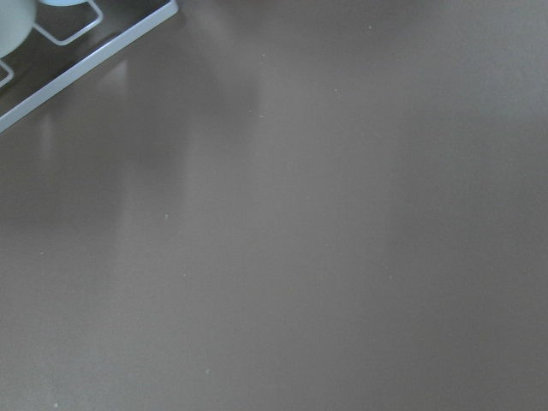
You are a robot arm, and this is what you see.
the surface at (32, 311) camera depth: 309 mm
Euclidean the surface at (78, 123)–the surface at (333, 394): 294 mm
depth reading for the surface at (518, 151): 316 mm
the surface at (237, 242) camera range: 312 mm
the surface at (202, 130) / the surface at (232, 247) distance: 97 mm
